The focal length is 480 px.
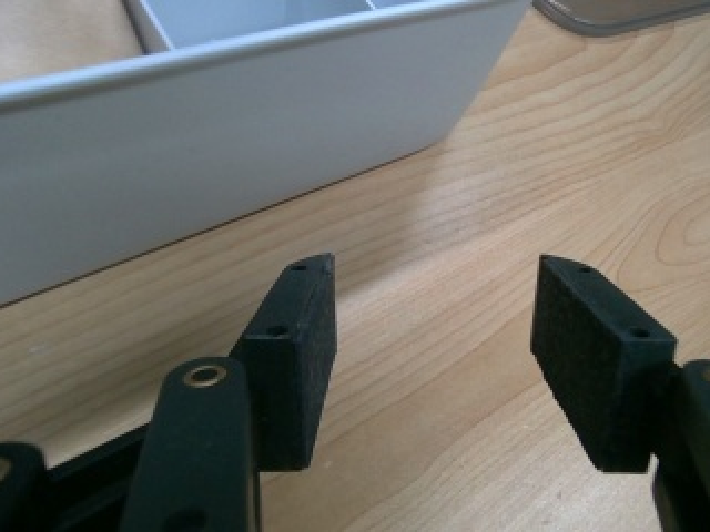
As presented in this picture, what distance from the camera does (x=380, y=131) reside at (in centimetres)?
16.4

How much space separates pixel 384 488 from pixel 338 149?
10.6cm

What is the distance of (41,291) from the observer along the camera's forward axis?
144 mm

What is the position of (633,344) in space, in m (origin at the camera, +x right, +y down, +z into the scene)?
(0.041, 0.012, 0.067)

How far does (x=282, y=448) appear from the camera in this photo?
7.7 cm

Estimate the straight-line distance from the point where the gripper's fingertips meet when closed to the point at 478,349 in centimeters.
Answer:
6.3

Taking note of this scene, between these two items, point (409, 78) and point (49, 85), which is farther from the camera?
point (409, 78)

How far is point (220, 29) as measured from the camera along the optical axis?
187 millimetres

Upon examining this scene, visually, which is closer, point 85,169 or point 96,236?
point 85,169

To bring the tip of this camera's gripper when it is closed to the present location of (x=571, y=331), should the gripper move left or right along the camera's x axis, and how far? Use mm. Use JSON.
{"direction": "right", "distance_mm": 21}

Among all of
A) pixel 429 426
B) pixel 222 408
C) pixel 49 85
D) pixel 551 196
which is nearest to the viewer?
pixel 222 408

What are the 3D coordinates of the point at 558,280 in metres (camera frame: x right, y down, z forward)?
(0.039, 0.003, 0.090)

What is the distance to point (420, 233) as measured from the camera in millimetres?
183

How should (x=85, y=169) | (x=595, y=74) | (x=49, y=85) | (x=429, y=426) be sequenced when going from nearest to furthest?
(x=49, y=85) < (x=85, y=169) < (x=429, y=426) < (x=595, y=74)

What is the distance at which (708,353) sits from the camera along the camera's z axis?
7.26 inches

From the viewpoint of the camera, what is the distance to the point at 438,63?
14.2cm

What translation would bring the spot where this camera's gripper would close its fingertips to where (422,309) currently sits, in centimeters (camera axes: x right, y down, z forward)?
(0.6, 0.8, 5.6)

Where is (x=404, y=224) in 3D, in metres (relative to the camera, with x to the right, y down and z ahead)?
(0.019, -0.016, 0.183)

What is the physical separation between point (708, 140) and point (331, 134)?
0.22m

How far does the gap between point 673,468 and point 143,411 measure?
12.8 cm

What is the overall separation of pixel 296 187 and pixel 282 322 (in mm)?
97

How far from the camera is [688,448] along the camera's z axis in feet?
0.20

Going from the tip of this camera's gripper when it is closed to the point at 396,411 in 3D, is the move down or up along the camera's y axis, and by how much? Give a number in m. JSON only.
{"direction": "down", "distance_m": 0.038}

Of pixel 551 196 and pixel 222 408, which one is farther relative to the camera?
pixel 551 196

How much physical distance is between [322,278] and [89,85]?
0.05m

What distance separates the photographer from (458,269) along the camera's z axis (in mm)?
179

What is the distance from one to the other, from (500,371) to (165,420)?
12.7 centimetres
